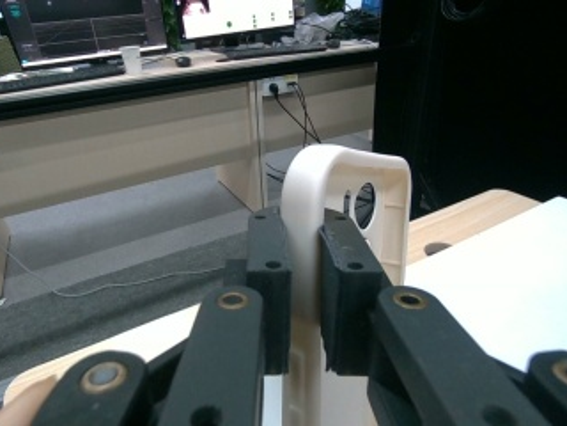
(1) What is the distance between the camera and point (x=188, y=180)? Tell me briefly.
Solution: The range from the camera to point (x=188, y=180) is 237 cm.
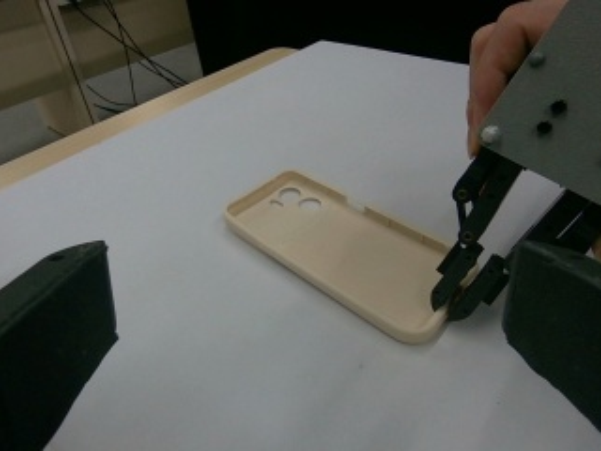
(2) What is the distance between the camera and point (x=378, y=53)? Tell me briefly.
Solution: The range from the camera to point (x=378, y=53) is 60 cm.
